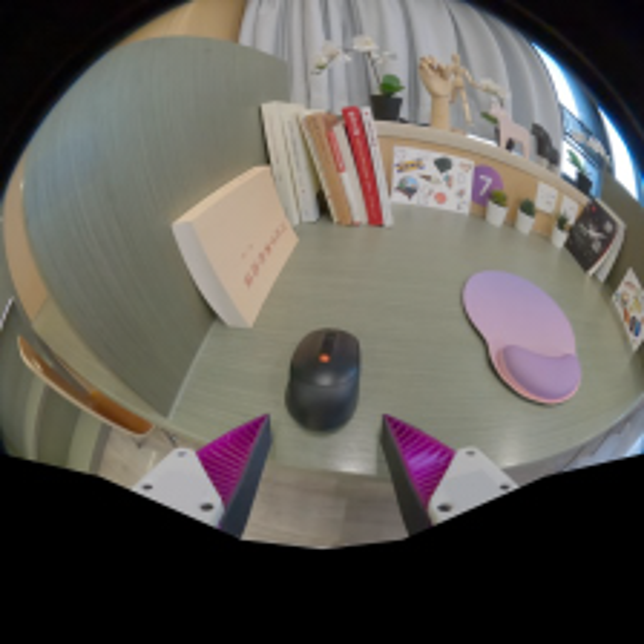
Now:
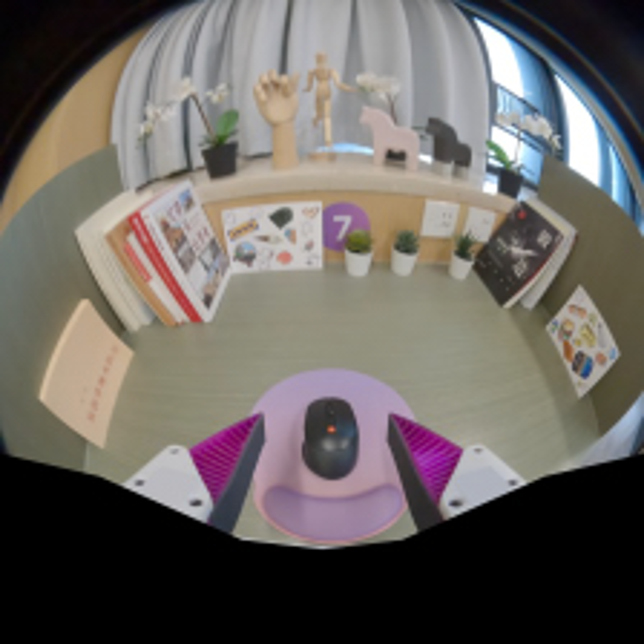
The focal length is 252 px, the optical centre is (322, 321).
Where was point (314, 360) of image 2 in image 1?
[493, 266]
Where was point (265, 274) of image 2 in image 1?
[422, 208]
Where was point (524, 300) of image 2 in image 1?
[598, 273]
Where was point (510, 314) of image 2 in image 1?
[591, 281]
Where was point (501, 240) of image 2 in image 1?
[582, 225]
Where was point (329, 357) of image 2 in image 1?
[502, 267]
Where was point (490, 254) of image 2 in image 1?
[575, 234]
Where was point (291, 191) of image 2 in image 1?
[453, 146]
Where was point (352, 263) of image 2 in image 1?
[493, 212]
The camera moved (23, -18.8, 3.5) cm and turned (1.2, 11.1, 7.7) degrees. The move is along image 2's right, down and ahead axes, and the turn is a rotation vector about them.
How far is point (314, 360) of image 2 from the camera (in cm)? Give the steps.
In image 1: (493, 266)
Lens distortion: too large to triangulate
Depth ≈ 38.8 cm
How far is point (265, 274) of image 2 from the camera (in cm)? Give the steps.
In image 1: (422, 208)
Lens distortion: too large to triangulate
Depth ≈ 54.7 cm
